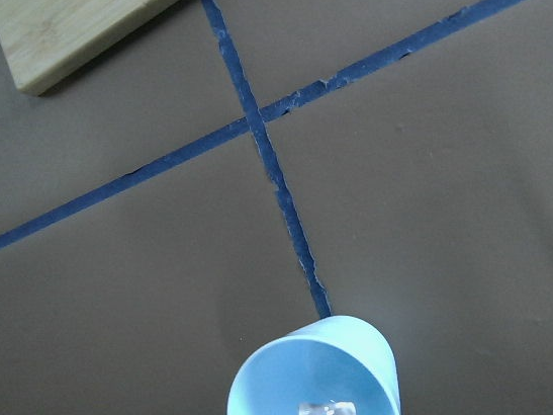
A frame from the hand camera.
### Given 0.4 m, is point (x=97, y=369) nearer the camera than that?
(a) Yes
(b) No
(a) Yes

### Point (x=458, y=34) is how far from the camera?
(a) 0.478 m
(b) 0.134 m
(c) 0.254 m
(c) 0.254 m

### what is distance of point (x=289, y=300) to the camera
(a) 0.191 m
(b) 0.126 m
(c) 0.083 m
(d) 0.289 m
(d) 0.289 m

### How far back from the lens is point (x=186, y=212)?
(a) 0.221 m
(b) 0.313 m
(b) 0.313 m

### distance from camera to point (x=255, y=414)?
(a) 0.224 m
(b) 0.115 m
(a) 0.224 m

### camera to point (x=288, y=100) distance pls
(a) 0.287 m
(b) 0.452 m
(a) 0.287 m

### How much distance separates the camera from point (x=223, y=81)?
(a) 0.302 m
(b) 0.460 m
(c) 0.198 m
(a) 0.302 m

